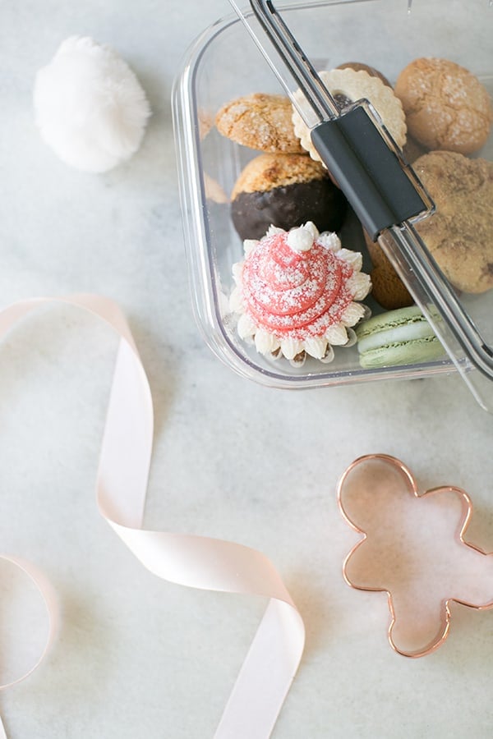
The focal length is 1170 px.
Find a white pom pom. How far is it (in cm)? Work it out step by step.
Pixel: (89, 105)
Opposite edges: (68, 39), (109, 167)
Size in the image = √((109 − 68)² + (167 − 39)²) = 134 px
True size ≈ 6.9 cm
Distance = focal length × true size ÷ size in the image = 1170 × 6.9 ÷ 134 = 60.2 cm
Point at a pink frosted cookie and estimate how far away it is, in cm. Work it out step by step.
Pixel: (299, 293)
Opposite edges: (237, 285), (365, 306)
Size in the image = √((365 − 237)² + (306 − 285)²) = 130 px
True size ≈ 5.7 cm
Distance = focal length × true size ÷ size in the image = 1170 × 5.7 ÷ 130 = 51.3 cm
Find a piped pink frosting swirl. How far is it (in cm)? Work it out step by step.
Pixel: (295, 287)
Opposite edges: (242, 269), (347, 305)
Size in the image = √((347 − 242)² + (305 − 269)²) = 111 px
True size ≈ 4.8 cm
Distance = focal length × true size ÷ size in the image = 1170 × 4.8 ÷ 111 = 50.6 cm
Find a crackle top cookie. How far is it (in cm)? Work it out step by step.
Pixel: (260, 123)
Opposite edges: (218, 111), (302, 148)
Size in the image = √((302 − 218)² + (148 − 111)²) = 92 px
True size ≈ 4.1 cm
Distance = focal length × true size ÷ size in the image = 1170 × 4.1 ÷ 92 = 52.1 cm
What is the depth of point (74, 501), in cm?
60.7
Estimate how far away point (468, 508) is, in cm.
58.5
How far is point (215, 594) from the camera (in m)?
0.602
